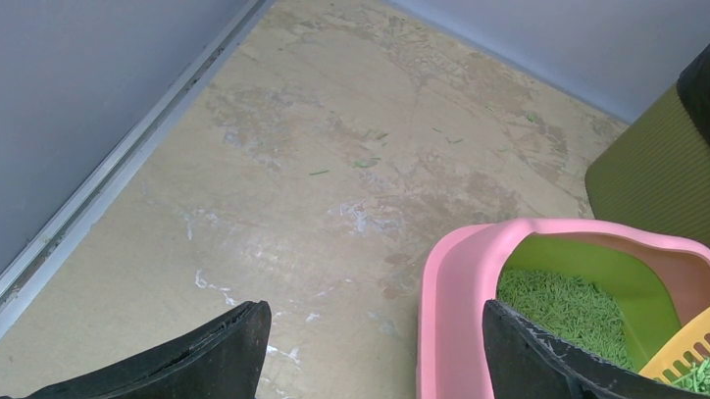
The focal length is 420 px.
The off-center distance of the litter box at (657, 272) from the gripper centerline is 26.0 centimetres to the right.
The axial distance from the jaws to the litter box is 16.7 centimetres.
